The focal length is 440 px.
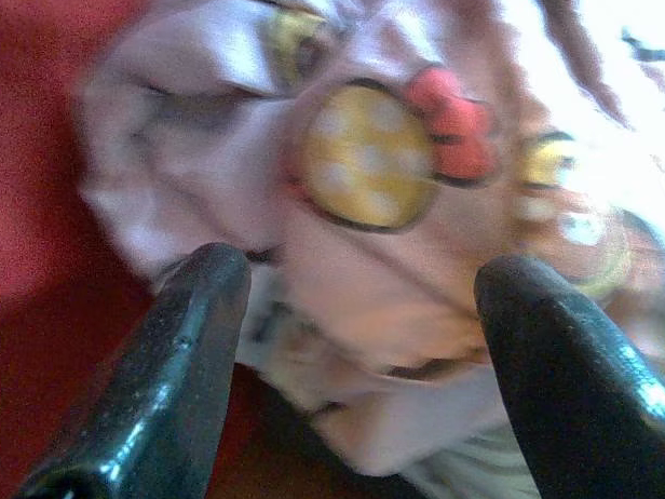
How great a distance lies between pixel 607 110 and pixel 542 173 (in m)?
0.079

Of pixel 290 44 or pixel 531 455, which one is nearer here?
pixel 531 455

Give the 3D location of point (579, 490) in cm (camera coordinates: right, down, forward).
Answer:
(3.7, 3.6, 6.4)

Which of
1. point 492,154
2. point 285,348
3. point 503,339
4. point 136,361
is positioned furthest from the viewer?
point 285,348

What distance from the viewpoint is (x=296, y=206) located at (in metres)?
0.206

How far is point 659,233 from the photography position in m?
0.175

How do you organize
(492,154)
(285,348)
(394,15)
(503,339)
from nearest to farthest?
(503,339), (492,154), (394,15), (285,348)

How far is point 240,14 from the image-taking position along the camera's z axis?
0.211m

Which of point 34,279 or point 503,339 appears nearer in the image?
point 503,339

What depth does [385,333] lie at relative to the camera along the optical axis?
0.643 ft

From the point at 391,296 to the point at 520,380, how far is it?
0.373 ft

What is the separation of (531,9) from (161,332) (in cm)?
22.1

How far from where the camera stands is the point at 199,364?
66 millimetres

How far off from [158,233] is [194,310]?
0.515 feet

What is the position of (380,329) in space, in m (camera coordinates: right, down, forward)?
(0.021, 0.036, 0.197)

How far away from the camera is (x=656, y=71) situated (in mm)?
244

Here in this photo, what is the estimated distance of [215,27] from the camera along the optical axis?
0.209m

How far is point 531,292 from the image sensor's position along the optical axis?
0.264 feet

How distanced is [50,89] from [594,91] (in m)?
0.259

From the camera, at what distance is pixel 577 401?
6.5 centimetres

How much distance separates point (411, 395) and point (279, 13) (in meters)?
0.200

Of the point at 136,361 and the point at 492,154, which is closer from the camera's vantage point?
the point at 136,361

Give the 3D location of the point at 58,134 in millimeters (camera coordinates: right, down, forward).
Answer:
(-131, -55, 205)
